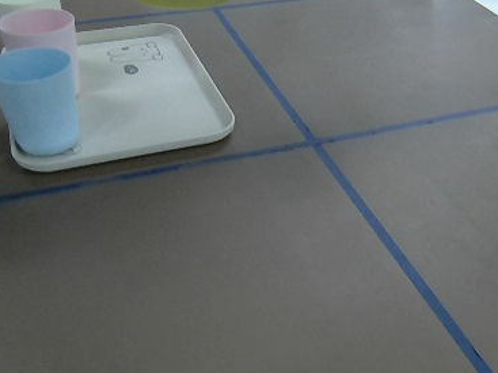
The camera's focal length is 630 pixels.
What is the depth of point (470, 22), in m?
0.927
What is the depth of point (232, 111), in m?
0.702
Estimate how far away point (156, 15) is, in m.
0.905
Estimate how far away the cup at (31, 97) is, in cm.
60.6
